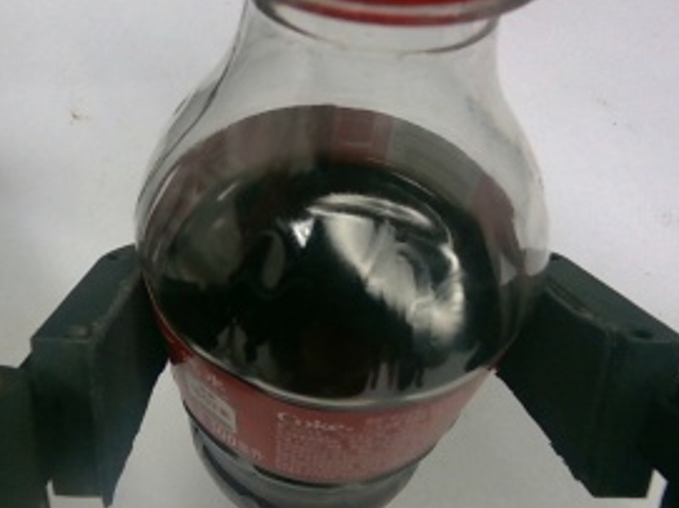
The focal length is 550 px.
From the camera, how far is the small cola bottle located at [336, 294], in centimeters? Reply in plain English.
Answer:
In camera coordinates, the small cola bottle located at [336, 294] has a depth of 6.9 centimetres.
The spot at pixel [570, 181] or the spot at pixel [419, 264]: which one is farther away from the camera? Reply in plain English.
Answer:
Of the pair the spot at pixel [570, 181] and the spot at pixel [419, 264], the one farther out is the spot at pixel [570, 181].
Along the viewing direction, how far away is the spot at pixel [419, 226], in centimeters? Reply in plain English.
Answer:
The distance from the camera to the spot at pixel [419, 226] is 7.0 centimetres.
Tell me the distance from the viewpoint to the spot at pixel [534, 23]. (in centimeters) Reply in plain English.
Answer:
The camera is separated from the spot at pixel [534, 23] by 32.3 centimetres.
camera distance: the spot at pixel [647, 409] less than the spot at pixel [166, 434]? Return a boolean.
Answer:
True
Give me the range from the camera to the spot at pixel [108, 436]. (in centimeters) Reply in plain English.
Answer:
The distance between the camera and the spot at pixel [108, 436] comes out to 7.2 centimetres.
